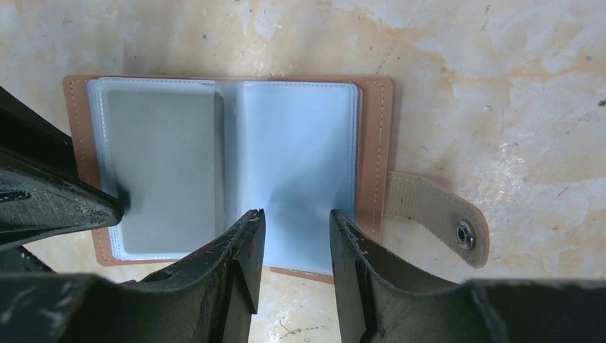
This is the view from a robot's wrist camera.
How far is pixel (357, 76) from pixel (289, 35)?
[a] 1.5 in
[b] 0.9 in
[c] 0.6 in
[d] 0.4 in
[a]
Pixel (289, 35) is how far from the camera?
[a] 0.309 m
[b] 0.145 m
[b]
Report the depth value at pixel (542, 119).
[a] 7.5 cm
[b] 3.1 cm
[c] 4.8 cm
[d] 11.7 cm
[d]
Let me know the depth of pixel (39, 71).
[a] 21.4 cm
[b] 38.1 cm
[a]
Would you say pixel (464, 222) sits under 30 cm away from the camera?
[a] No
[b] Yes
[b]
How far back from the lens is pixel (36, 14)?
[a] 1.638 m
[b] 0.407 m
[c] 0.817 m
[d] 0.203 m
[d]
